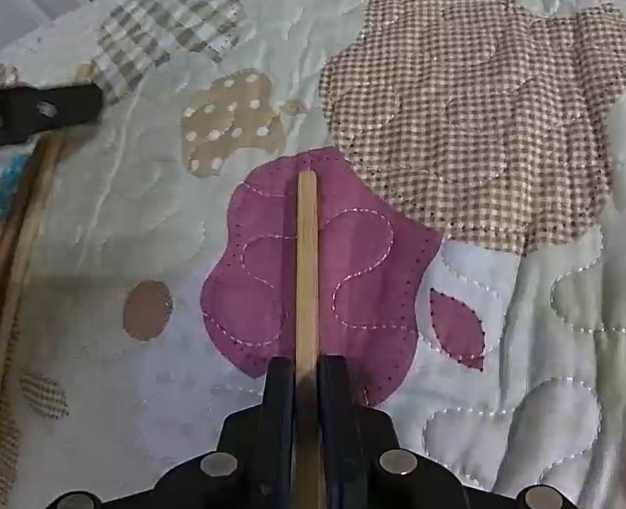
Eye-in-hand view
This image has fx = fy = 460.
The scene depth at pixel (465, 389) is one hundred eleven millimetres.
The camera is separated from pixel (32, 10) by five hundred twenty millimetres.
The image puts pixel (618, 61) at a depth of one hundred twenty-five millimetres.
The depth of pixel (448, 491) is sixty-seven millimetres.
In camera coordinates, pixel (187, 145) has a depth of one hundred seventy-six millimetres.
